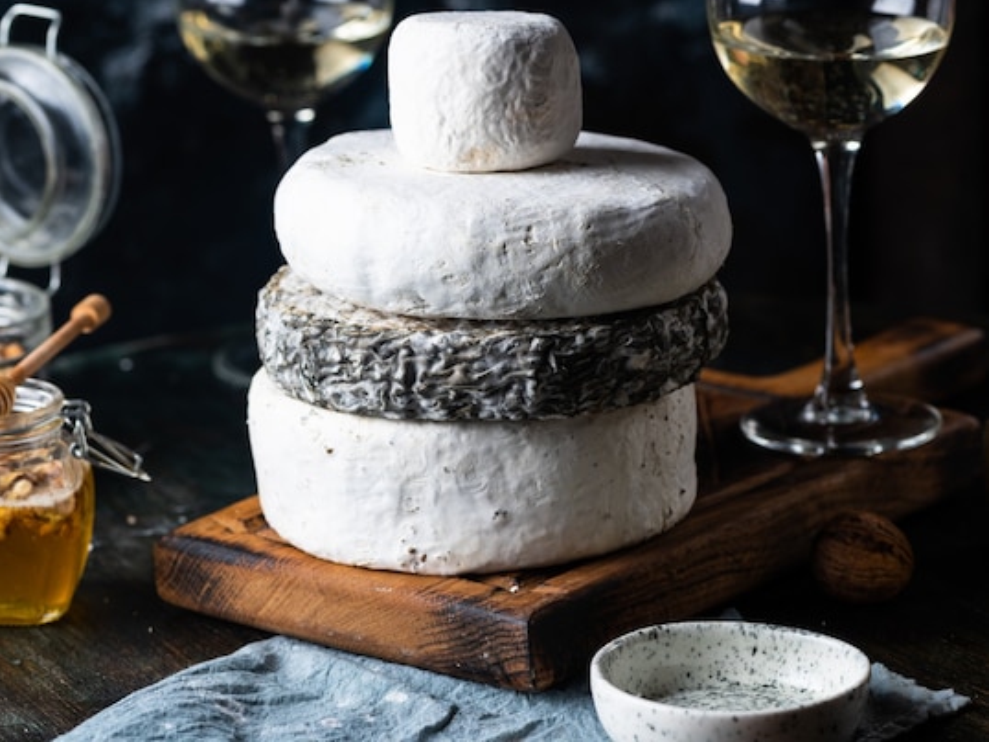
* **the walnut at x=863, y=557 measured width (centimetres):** 3.6
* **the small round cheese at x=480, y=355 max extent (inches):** 6.2
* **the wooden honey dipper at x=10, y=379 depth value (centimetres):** 105.7
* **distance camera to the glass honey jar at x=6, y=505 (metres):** 1.028
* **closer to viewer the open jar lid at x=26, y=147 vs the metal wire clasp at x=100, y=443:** metal wire clasp
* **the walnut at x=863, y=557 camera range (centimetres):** 102.5
